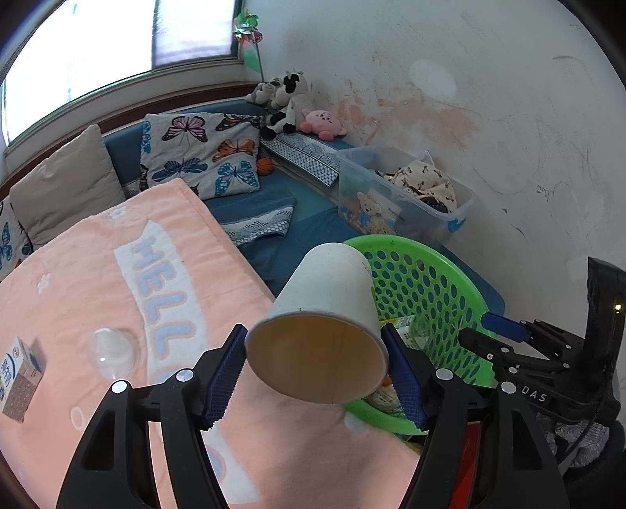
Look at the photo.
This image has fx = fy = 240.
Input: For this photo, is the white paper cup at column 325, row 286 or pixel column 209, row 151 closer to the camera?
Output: The white paper cup at column 325, row 286.
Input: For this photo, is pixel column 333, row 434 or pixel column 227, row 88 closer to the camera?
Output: Pixel column 333, row 434.
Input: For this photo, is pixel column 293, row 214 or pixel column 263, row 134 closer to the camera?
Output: Pixel column 293, row 214.
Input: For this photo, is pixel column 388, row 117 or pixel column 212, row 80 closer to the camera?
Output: Pixel column 388, row 117.
